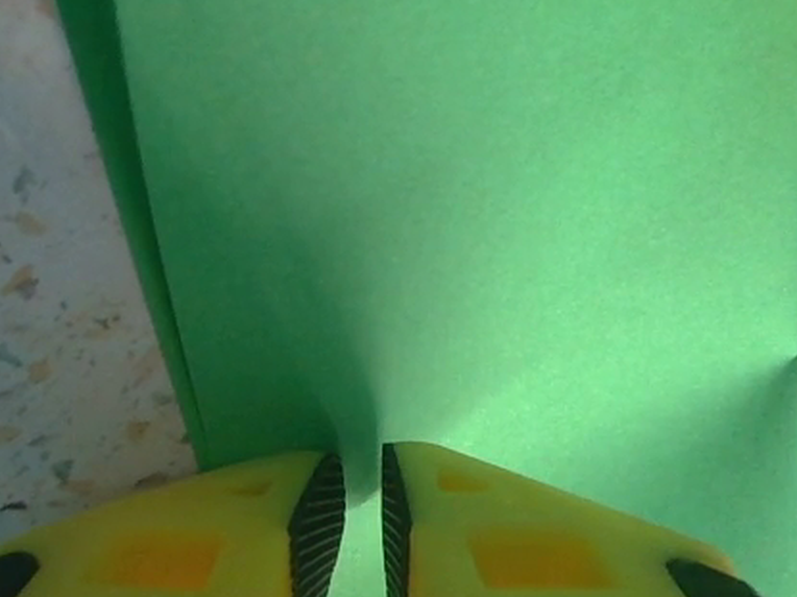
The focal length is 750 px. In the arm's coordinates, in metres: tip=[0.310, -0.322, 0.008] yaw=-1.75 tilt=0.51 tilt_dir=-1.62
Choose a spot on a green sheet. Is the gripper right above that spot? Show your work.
Green sheet: pixel (454, 91)
Where the gripper would land: (348, 476)
Error right in the picture ≈ 0.011 m
Error up in the picture ≈ 0.048 m
Picture right, in the arm's axes = (cos(yaw), sin(yaw)) = (cos(-1.75), sin(-1.75)) = (-0.178, -0.984)
Picture up, in the arm's axes = (-sin(yaw), cos(yaw)) = (0.984, -0.178)
Move = error right * picture right + error up * picture up = 0.011 * (-0.178, -0.984) + 0.048 * (0.984, -0.178) = (0.045, -0.019) m
New position = tip + move = (0.310, -0.322) + (0.045, -0.019) = (0.355, -0.341) m
Length of the move = sqrt(0.045^2 + (-0.019)^2) = 0.049 m
Lined up (within 0.02 m)? 0.049 >= 0.02, so no
